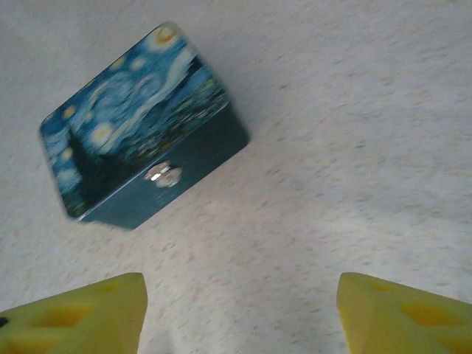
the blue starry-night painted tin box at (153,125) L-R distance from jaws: 3 inches left
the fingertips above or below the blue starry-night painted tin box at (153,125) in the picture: below
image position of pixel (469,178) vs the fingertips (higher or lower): higher
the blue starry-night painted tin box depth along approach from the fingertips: 7 inches
